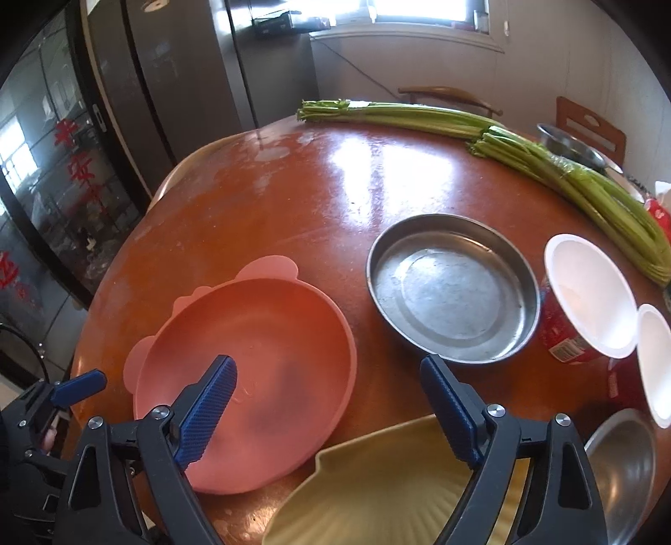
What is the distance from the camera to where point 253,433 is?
133 mm

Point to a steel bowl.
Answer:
(625, 465)

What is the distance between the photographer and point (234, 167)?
1.200ft

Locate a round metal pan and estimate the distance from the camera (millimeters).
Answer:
(453,289), 184 millimeters

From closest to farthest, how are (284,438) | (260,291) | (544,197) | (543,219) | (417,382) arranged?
(284,438) → (417,382) → (260,291) → (543,219) → (544,197)

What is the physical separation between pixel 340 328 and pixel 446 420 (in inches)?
3.09

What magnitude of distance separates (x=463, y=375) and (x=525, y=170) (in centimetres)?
34.1

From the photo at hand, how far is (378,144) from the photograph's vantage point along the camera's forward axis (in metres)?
0.361

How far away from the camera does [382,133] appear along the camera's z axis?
391mm

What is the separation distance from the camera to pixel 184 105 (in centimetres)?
66.3

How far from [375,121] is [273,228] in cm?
33.2

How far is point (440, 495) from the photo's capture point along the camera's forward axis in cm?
9.8

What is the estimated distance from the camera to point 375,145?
35.8cm

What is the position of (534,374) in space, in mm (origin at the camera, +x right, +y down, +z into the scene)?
(144, 62, 132)

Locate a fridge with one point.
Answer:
(189, 75)

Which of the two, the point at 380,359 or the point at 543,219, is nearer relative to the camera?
the point at 380,359

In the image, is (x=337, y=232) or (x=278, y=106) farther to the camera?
(x=278, y=106)

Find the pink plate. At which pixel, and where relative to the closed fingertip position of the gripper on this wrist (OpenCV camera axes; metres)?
(260, 369), offset (-0.047, 0.018, 0.030)

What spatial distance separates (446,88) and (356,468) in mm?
1313

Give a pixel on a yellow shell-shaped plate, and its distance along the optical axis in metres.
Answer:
(378, 482), 0.108 metres

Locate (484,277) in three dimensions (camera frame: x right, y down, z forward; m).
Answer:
(0.126, -0.008, 0.186)

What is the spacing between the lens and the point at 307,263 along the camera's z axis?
0.217m
